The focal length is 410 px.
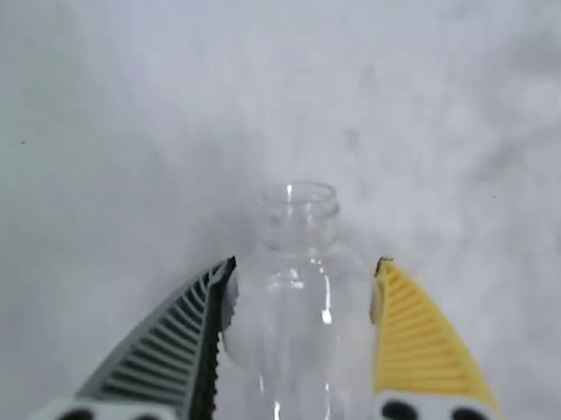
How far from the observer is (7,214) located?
14.6 centimetres

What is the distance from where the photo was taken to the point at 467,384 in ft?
0.265

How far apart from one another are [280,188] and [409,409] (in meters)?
0.080

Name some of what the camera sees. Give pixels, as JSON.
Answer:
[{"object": "capless bottle", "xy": [294, 309]}]

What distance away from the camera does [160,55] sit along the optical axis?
13.6 centimetres

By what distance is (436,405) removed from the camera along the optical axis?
7.5 centimetres

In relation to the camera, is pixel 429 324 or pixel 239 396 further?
pixel 239 396

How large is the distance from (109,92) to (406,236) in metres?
0.111

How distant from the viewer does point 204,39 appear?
13.4 centimetres

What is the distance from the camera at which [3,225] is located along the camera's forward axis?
0.482 feet

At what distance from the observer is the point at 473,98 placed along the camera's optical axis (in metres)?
0.130

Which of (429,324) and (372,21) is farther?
(372,21)

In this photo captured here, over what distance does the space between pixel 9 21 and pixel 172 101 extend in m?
0.061

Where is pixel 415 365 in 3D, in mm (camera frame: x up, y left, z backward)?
(-33, -29, -86)

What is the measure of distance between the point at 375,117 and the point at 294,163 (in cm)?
3.0

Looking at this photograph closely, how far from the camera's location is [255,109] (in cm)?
13.6

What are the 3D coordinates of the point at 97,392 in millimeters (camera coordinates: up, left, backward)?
(-34, 34, -77)
